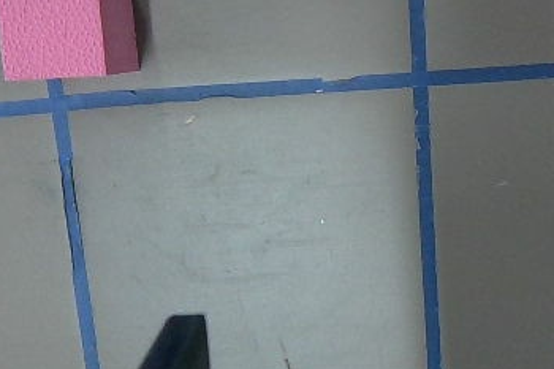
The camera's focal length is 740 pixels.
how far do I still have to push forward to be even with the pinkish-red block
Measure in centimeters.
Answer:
Roughly 27.3 cm.
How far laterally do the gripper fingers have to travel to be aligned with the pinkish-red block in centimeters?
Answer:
Left: 19.4 cm.
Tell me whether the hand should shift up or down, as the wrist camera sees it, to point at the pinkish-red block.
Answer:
Up.
